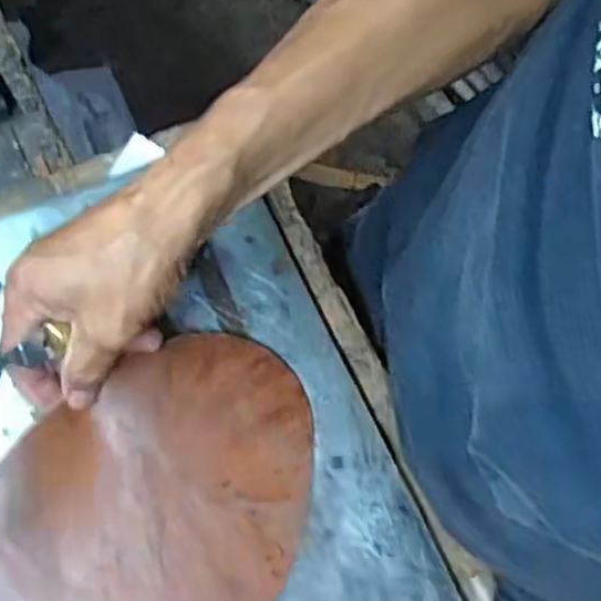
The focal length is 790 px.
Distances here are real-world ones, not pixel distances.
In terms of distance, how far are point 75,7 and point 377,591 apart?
4.933 ft

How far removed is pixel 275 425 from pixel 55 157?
9.07 inches

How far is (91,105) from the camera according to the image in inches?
51.63

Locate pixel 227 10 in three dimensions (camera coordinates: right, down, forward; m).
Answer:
(-0.160, -0.634, 1.701)

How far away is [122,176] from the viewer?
1.506 feet

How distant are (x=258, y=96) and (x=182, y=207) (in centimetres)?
6.1

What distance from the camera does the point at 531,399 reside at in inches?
12.31

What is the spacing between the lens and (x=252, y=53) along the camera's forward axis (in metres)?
1.778

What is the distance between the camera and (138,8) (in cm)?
165.5

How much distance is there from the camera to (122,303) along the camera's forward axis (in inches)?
13.80

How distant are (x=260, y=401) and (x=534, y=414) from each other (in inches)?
6.19

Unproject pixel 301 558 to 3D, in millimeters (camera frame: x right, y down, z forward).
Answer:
(-1, 131, 413)

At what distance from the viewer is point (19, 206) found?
45.2 centimetres

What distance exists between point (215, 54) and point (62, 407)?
4.945ft

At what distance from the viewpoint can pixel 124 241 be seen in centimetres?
34.5

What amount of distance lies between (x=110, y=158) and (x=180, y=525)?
0.217m

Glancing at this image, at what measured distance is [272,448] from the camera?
0.423 metres

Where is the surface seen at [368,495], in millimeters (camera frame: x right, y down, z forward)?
(34, 101, 425)
